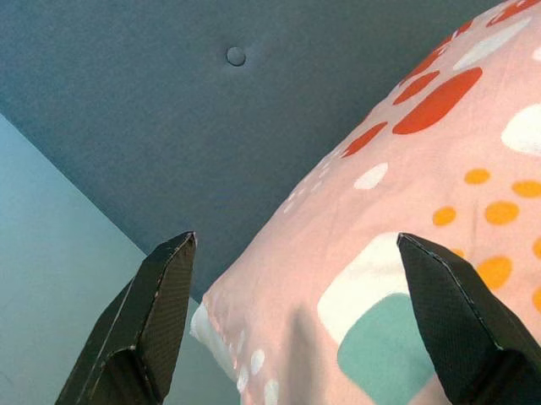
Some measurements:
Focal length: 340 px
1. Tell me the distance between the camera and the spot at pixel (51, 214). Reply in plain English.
The spot at pixel (51, 214) is at a depth of 43 cm.
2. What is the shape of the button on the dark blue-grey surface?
The button is round.
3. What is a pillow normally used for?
Supporting the head or body
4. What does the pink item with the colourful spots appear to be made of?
Soft fabric
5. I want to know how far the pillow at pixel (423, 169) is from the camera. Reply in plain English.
The pillow at pixel (423, 169) has a depth from the camera of 20 cm.
